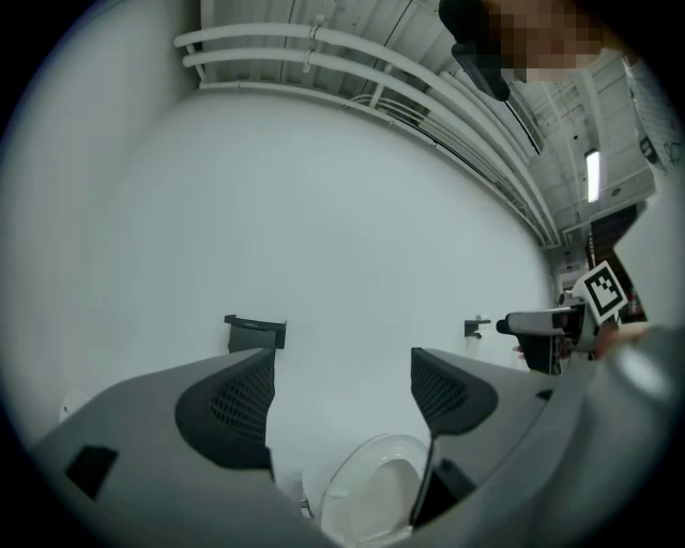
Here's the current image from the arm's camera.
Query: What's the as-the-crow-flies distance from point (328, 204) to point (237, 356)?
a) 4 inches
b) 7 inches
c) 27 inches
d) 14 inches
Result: c)
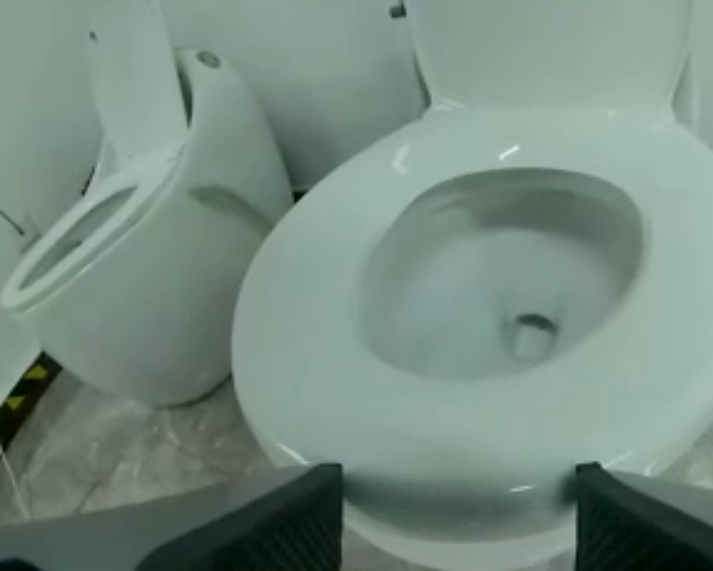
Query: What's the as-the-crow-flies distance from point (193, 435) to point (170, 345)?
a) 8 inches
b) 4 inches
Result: a)
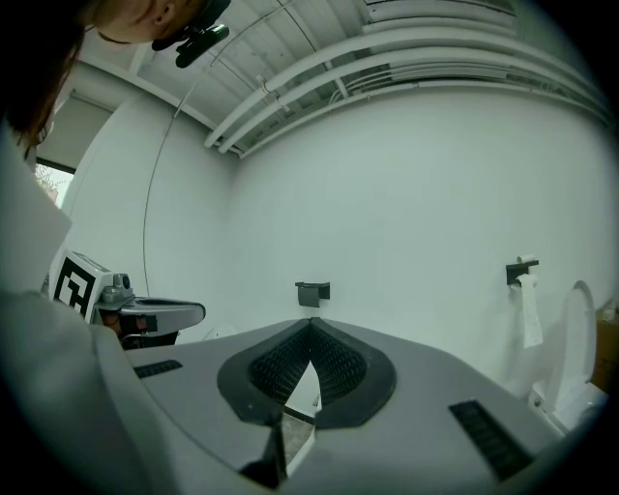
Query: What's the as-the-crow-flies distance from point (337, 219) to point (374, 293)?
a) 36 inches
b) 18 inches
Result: b)
